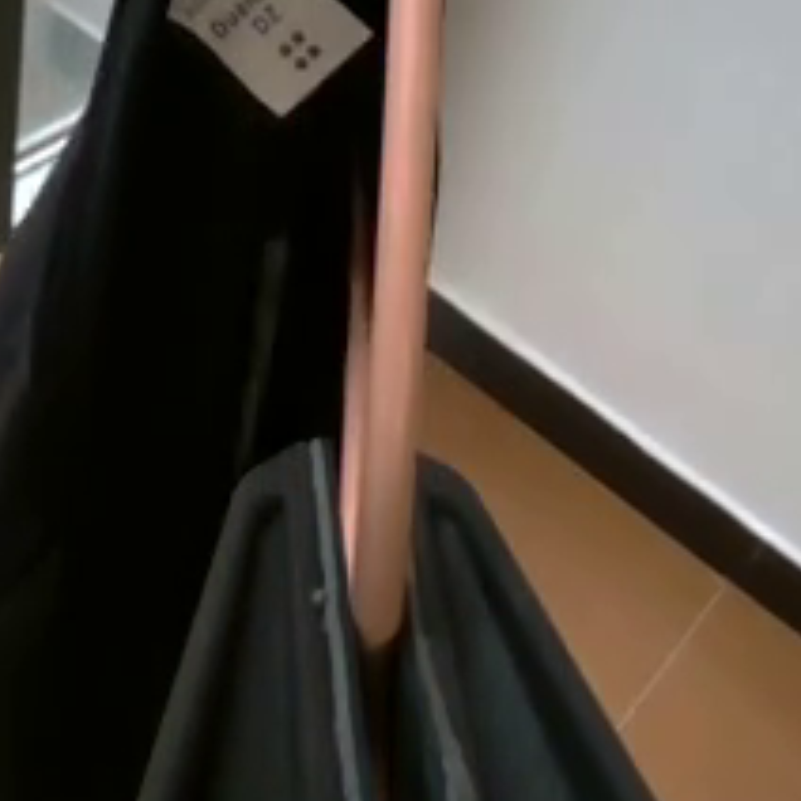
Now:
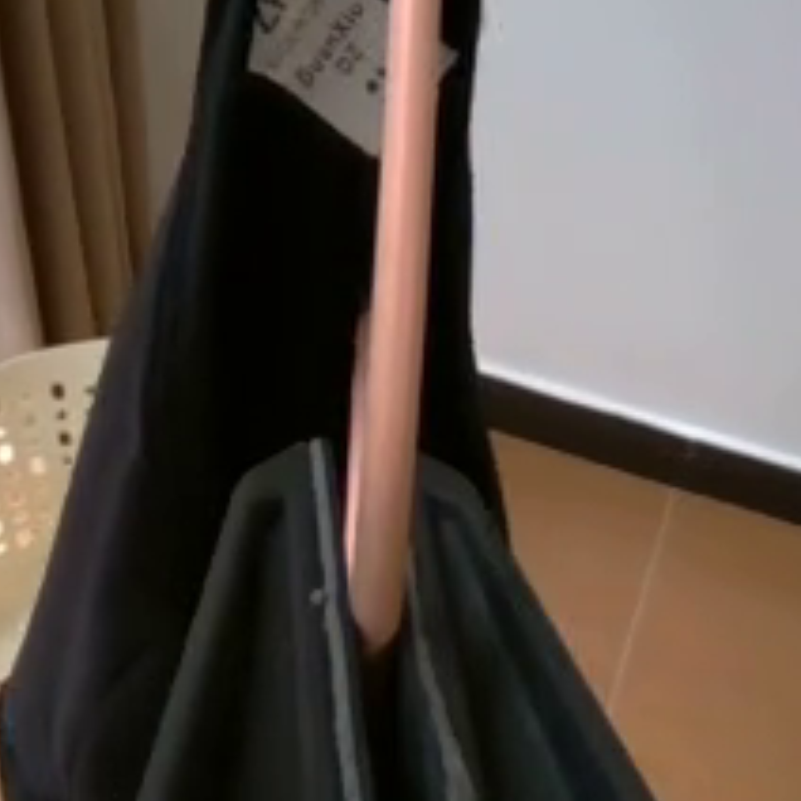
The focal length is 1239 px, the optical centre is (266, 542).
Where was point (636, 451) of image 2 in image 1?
[709, 533]
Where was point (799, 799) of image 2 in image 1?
out of view
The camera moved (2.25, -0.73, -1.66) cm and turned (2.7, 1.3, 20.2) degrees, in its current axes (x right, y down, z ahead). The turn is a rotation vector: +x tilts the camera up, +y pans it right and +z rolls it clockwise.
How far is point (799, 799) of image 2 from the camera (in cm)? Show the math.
Match in image 1: out of view, so can't triangulate
Depth by eye ≈ 129.6 cm
